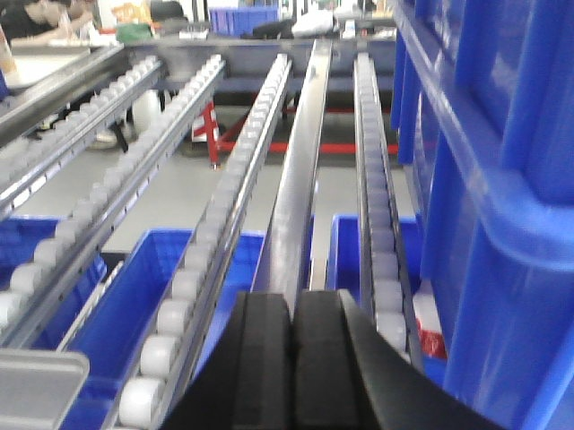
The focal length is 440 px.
Question: How far into the scene is the spot at <82, 78>, counting from the camera (mm)?
Answer: 851 mm from the camera.

Question: hey which is further back, the spot at <453, 75> or the spot at <436, 393>
Answer: The spot at <453, 75> sits farther back.

Question: Distance of the spot at <454, 226> from the lens (mm)?
Answer: Roughly 293 mm from the viewpoint.

